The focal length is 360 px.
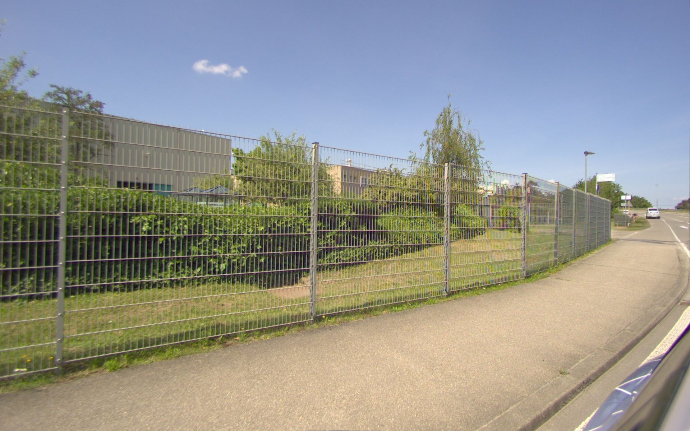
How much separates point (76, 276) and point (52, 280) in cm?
25

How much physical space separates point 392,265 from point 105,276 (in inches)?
200

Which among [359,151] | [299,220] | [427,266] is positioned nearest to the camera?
[359,151]

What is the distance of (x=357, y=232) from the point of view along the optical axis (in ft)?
26.5

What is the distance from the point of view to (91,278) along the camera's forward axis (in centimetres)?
469

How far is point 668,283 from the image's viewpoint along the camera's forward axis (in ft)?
23.7

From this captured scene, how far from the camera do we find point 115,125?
137 feet

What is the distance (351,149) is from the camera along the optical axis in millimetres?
4623

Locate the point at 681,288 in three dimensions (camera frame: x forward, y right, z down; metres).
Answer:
(6.76, 6.46, 1.41)

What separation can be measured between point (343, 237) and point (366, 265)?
30.1 inches

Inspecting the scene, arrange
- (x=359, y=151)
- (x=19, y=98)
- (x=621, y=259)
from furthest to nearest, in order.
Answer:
(x=621, y=259) → (x=19, y=98) → (x=359, y=151)

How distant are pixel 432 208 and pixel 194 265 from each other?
364 inches

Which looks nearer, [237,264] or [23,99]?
[237,264]

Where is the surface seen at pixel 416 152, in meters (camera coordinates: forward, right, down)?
(25.27, 5.39, -4.05)

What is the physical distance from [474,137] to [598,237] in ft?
36.5

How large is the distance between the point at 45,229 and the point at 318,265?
427cm

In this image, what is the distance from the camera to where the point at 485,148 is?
72.2 ft

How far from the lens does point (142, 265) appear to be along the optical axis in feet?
17.6

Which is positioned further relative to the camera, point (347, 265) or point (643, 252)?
point (643, 252)

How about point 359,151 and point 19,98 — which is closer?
point 359,151

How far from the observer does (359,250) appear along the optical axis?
25.2ft

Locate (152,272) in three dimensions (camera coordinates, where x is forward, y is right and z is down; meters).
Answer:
(5.23, -2.76, 0.87)

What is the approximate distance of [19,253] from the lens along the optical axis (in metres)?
4.45
